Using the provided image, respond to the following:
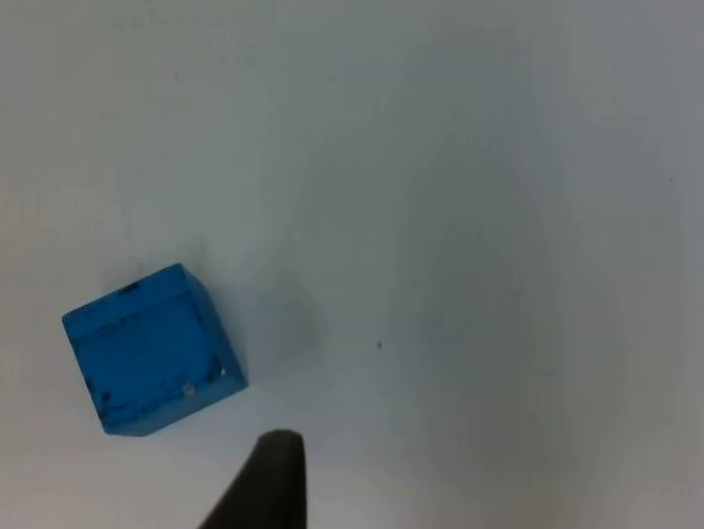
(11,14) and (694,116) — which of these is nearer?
(694,116)

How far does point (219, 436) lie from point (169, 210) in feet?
0.35

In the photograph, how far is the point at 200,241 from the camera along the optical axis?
363 mm

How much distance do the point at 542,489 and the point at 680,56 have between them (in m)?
0.21

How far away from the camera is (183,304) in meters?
0.30

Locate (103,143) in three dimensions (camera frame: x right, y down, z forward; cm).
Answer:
(-11.9, -5.8, 37.7)

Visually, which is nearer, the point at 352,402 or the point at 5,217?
the point at 352,402

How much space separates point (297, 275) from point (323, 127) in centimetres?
7.3

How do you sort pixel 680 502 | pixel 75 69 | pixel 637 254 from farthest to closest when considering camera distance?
1. pixel 75 69
2. pixel 637 254
3. pixel 680 502

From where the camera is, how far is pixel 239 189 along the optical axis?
368 millimetres

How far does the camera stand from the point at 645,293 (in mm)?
348

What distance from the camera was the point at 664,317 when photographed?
1.133 ft

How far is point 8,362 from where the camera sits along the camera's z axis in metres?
0.35

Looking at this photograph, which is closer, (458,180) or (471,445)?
(471,445)

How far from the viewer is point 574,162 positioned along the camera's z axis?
365 millimetres

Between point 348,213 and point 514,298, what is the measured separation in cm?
8.4

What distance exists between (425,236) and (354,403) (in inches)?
3.23

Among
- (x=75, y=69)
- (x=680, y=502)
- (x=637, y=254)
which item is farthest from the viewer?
(x=75, y=69)

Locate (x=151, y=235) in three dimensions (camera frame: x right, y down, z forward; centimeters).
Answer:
(-9.3, -1.4, 36.5)

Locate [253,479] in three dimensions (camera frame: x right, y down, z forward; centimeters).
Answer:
(-1.2, 2.7, 10.0)

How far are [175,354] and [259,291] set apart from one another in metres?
0.07

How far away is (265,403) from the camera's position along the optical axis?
0.34m

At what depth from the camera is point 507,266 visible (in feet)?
1.16
